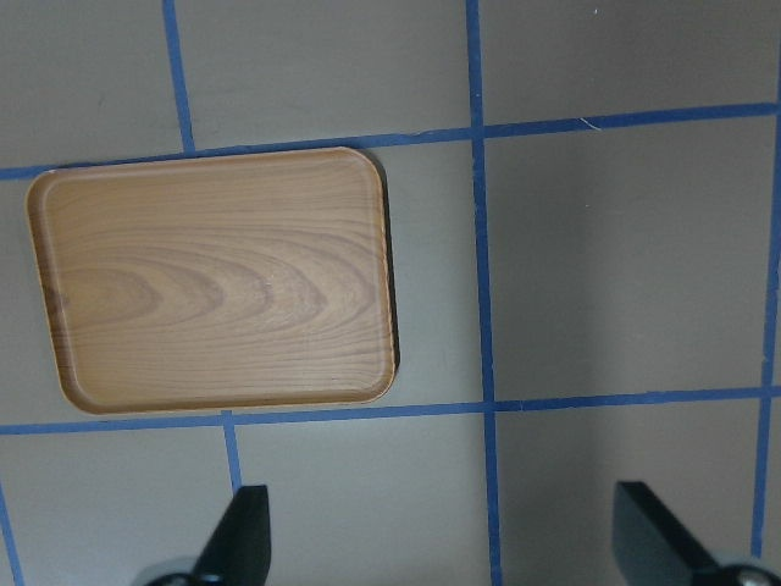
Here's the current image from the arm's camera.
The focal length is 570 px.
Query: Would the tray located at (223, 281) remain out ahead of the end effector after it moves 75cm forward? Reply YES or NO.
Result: NO
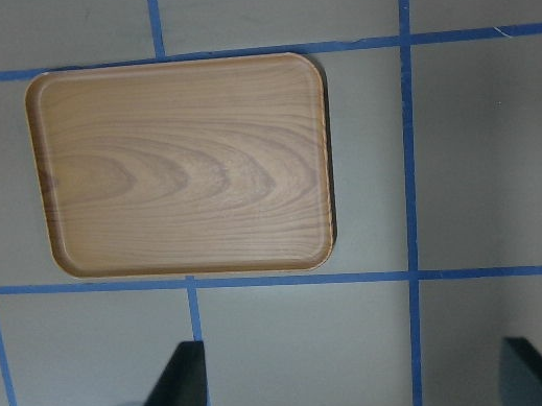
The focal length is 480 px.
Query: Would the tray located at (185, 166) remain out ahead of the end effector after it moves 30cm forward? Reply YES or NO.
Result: YES
